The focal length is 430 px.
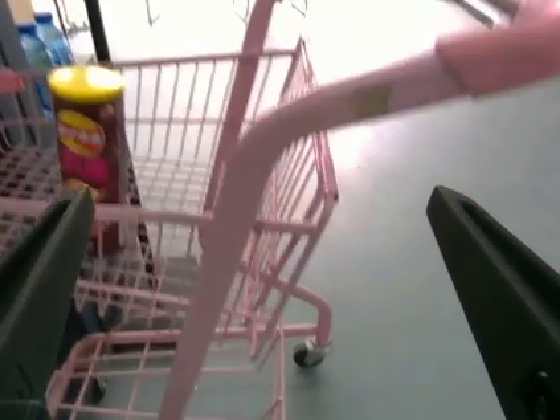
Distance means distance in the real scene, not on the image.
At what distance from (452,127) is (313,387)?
1423 millimetres

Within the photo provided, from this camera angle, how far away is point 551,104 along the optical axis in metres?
2.232

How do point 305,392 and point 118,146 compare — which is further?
point 305,392

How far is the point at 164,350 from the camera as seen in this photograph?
38.22 inches

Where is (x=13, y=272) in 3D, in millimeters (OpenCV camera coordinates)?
(-59, 14, 89)

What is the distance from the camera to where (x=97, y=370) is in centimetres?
90.8

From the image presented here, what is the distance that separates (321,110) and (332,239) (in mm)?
1199

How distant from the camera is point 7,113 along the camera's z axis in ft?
1.995

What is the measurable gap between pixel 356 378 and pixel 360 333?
0.420ft

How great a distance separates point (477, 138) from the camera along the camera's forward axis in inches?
76.95

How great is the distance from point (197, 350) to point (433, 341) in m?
0.923

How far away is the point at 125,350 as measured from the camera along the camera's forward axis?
0.983 metres

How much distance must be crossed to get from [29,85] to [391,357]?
97.8 centimetres

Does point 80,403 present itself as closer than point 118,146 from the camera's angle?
No

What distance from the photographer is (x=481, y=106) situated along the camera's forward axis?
7.117 ft

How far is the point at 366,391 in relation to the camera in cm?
102.8

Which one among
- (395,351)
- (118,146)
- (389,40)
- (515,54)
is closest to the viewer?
(515,54)

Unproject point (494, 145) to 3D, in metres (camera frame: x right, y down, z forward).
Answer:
(0.874, -0.266, 1.923)

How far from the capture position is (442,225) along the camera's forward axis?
121 mm

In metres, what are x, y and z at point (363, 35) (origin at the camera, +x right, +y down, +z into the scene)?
(0.556, -1.189, 3.078)

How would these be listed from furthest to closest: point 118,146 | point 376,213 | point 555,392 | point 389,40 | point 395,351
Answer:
point 389,40 → point 376,213 → point 395,351 → point 118,146 → point 555,392

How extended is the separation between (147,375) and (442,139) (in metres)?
1.549

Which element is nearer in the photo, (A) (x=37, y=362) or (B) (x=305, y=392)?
(A) (x=37, y=362)
